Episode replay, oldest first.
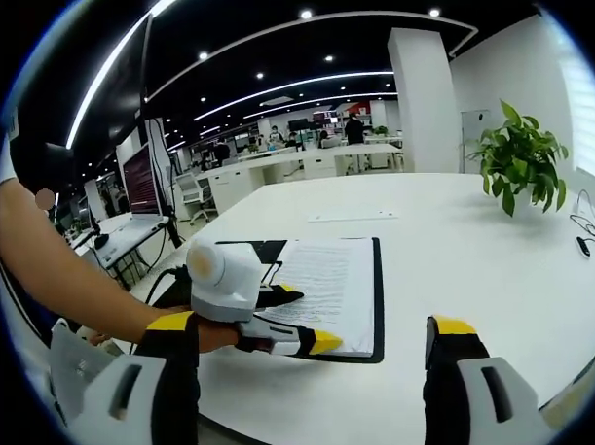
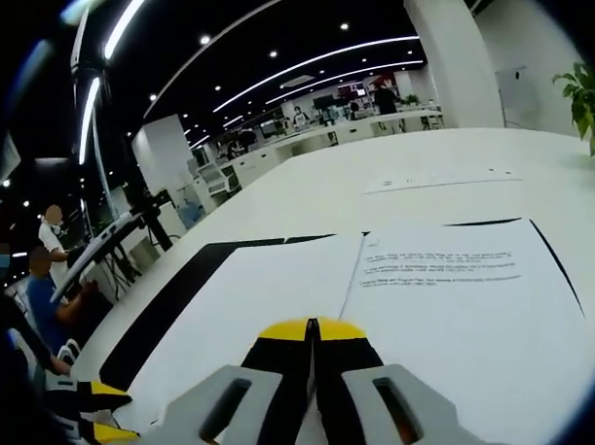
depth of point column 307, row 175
53.9 cm
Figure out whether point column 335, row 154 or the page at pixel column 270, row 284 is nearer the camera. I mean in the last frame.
The page at pixel column 270, row 284
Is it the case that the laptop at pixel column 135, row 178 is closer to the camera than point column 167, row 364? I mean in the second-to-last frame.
No
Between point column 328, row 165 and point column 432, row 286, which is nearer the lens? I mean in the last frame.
Point column 432, row 286
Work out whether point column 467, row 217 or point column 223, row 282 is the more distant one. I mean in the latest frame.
Point column 223, row 282
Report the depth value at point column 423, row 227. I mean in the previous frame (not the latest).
46.7 cm
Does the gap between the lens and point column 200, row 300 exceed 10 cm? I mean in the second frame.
Yes
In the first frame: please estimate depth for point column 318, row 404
16.3 cm
